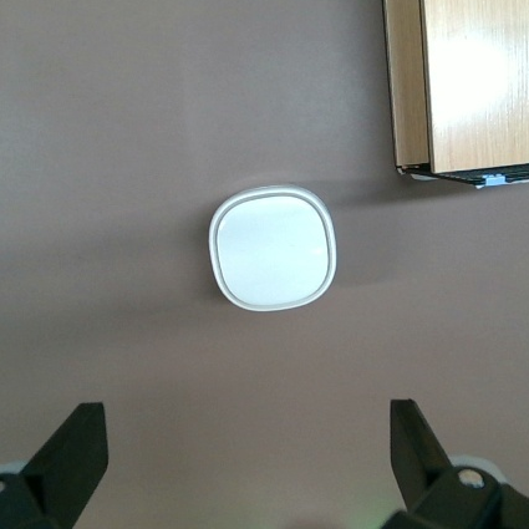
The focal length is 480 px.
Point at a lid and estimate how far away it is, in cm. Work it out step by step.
Location: (270, 235)
Edge pixels: (212, 257), (334, 239)
Size in the image = √((334 - 212)² + (257 - 239)²) = 123 px
Real size ≈ 13.0 cm
Depth = focal length × real size / size in the image = 480 × 13.0 / 123 = 50.7 cm
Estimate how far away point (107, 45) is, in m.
0.604
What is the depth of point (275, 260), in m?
0.507
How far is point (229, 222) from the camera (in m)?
0.501
